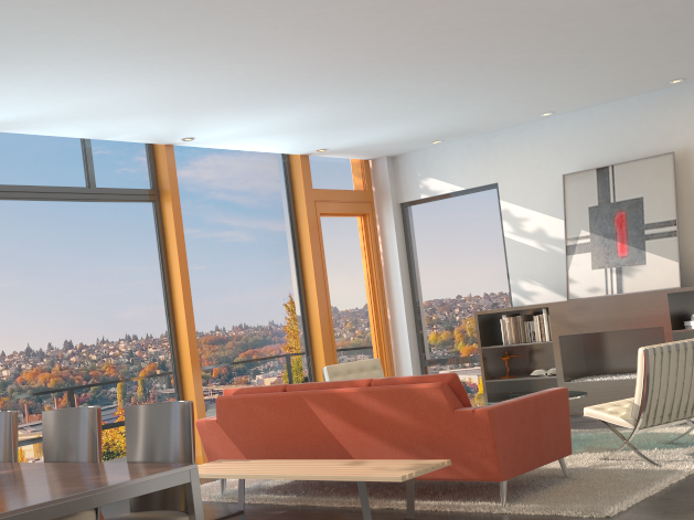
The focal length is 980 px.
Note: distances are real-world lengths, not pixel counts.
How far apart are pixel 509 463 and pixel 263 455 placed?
1.94m

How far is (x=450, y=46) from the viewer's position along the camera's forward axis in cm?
731

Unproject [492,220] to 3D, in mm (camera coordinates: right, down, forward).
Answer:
(1669, -452, 11274)

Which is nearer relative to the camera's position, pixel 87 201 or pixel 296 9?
pixel 296 9

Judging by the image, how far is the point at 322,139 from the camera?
1035 cm

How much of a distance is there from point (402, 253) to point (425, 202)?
68 cm

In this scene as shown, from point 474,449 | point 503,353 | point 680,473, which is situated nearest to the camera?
point 474,449

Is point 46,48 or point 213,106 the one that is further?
point 213,106

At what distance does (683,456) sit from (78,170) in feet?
18.8

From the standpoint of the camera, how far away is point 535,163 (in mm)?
10824

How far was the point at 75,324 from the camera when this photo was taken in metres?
8.74

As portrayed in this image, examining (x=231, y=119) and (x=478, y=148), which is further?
(x=478, y=148)

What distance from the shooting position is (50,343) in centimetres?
851

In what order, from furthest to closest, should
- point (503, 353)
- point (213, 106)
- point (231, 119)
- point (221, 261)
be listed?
1. point (503, 353)
2. point (221, 261)
3. point (231, 119)
4. point (213, 106)

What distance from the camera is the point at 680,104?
386 inches

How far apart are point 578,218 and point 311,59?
13.9 ft

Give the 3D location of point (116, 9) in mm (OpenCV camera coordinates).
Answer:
(-1305, -1414, 5618)

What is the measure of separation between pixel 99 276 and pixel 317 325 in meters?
2.84

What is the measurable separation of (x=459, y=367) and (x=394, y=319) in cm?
99

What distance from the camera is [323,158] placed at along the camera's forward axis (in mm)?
11569

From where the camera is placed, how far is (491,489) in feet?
20.7

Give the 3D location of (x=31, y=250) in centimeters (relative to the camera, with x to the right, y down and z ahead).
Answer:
(-274, -8, 851)

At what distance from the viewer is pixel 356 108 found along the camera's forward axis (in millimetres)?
9036
